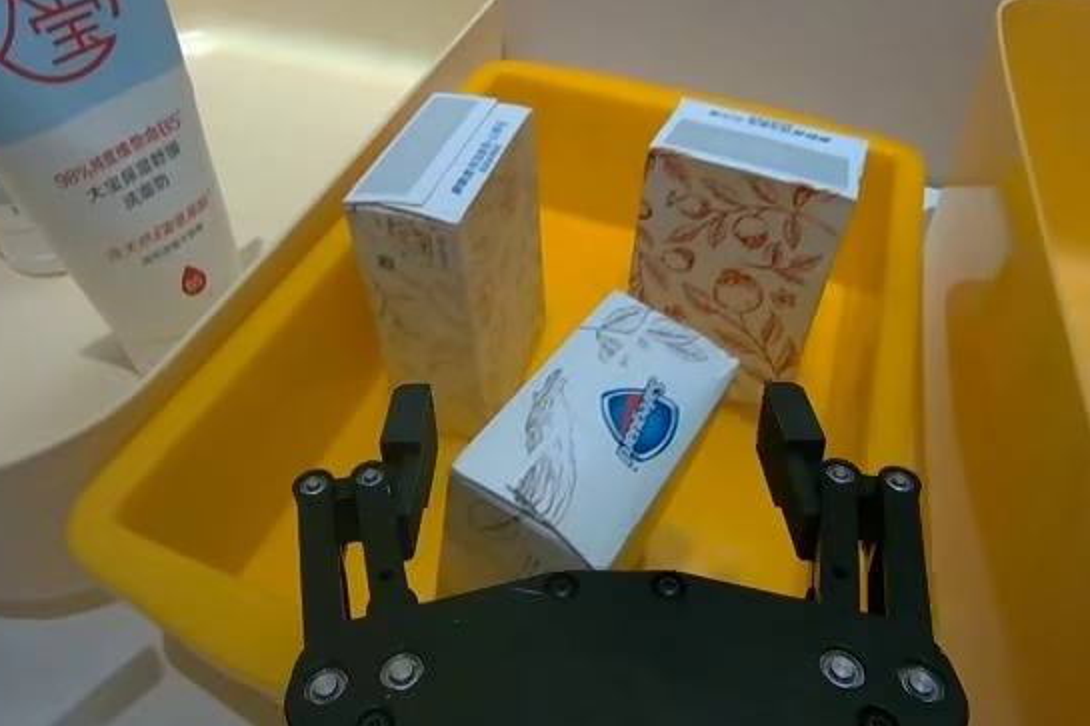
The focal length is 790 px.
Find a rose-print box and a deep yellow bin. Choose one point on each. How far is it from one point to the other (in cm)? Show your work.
Rose-print box: at (751, 193), depth ≈ 23.0 cm
Deep yellow bin: at (185, 523), depth ≈ 19.9 cm
Gap across the image ≈ 17.5 cm
Depth gap = 23.0 − 19.9 = 3.1 cm
Straight-line distance = √(gap across the image² + depth gap²) = √(17.5² + 3.1²) = 17.8 cm
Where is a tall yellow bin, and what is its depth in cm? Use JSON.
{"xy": [1009, 487], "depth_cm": 17.9}
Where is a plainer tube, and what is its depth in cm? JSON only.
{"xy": [43, 41], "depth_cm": 21.3}
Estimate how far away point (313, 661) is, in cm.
11.1
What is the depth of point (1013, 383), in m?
0.186
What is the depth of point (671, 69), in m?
0.417
